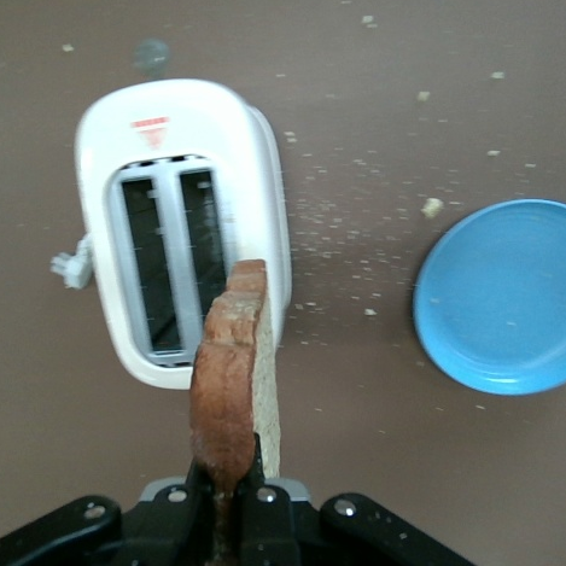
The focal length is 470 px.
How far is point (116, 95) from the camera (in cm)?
30.6
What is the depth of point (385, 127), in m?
0.448
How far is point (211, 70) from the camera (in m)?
0.449
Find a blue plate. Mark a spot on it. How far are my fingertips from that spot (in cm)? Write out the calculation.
Where the fingertips would meet: at (230, 458), depth ≈ 16.4 cm
Blue plate: at (523, 295), depth ≈ 46.9 cm
Forward = object depth - fingertip depth = 46.9 - 16.4 = 30.5 cm
Right of the fingertips ≈ 27.6 cm
Down from the fingertips ≈ -4.9 cm
Distance = √(forward² + right² + down²) = √(30.5² + 27.6² + (-4.9)²) = 41.4 cm
